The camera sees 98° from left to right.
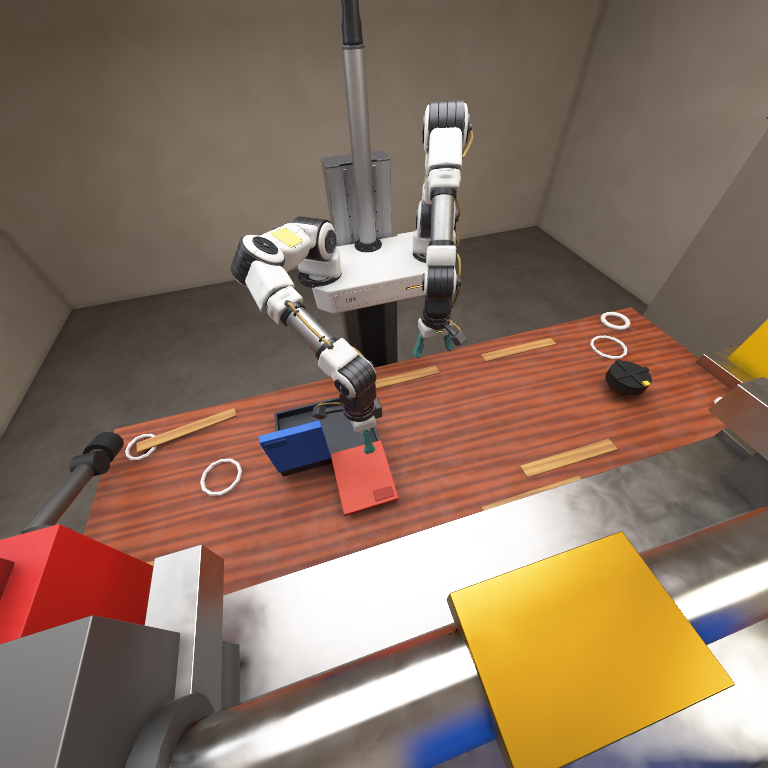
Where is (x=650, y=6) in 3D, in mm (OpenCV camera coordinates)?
(1663, -2356, 2082)

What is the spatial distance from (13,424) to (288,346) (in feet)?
5.522

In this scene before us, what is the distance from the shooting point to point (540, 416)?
3.292 feet

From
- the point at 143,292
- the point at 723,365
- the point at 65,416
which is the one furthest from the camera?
the point at 143,292

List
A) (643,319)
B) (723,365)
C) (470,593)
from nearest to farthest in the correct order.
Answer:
(470,593) → (723,365) → (643,319)

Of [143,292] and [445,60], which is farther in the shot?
[143,292]

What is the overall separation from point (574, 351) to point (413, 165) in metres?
2.341

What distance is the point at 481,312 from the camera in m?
2.568

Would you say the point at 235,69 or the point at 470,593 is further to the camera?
the point at 235,69

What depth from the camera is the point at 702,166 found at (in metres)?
2.021

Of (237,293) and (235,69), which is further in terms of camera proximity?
(237,293)

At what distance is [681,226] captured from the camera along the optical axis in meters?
2.205

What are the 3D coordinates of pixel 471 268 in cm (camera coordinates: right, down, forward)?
(78.4, -103.5, 299.1)

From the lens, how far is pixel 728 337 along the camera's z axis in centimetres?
180.3

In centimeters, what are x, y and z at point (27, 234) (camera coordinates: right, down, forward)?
(-252.1, -105.7, 235.9)

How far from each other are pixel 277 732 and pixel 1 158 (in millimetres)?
3327

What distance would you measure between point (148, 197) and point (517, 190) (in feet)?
10.152

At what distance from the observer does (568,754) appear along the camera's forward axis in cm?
31.7

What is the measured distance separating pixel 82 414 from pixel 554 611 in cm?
264.2

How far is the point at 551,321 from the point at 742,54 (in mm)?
1586

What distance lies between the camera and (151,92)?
6.683ft

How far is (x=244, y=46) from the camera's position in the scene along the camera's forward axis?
2.009 metres

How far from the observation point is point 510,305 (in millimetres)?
2612
